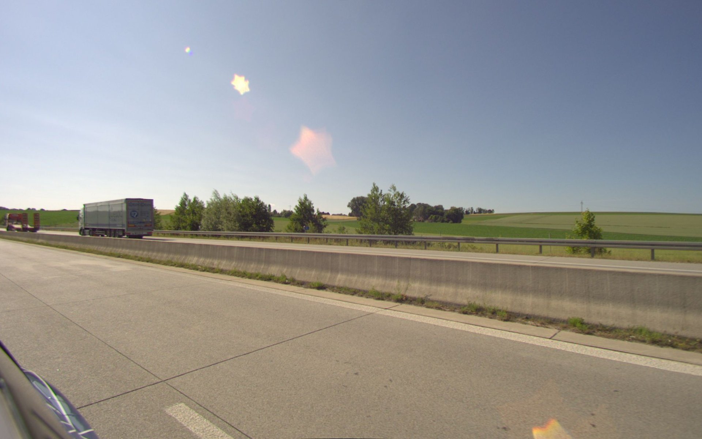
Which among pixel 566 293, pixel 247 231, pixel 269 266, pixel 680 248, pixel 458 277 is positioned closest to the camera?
pixel 566 293

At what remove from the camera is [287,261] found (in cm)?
939

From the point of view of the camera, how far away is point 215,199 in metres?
43.8

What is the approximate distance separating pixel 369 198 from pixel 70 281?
71.4ft

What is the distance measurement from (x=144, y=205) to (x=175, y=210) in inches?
702

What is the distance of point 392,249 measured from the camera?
21.9 meters

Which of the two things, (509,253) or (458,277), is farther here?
(509,253)

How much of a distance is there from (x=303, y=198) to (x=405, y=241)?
57.7ft

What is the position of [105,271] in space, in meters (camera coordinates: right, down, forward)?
(-7.80, 1.69, 11.86)

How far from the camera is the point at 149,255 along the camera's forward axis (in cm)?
1505

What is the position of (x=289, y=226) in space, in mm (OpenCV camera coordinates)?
(-5513, 785, 35911)

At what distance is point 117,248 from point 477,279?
17.7 m

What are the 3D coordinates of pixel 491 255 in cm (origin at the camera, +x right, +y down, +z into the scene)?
(683, 167, 1707)

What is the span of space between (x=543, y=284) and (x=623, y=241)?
12511mm

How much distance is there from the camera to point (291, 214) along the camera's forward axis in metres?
35.7

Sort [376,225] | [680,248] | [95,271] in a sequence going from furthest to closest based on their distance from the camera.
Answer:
[376,225] → [680,248] → [95,271]

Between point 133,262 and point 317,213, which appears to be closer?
point 133,262

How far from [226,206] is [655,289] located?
138ft

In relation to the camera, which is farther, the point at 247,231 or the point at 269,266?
the point at 247,231

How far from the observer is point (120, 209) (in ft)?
119

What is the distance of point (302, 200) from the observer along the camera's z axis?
35.8m

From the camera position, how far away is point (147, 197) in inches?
1383

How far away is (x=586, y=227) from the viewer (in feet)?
69.5
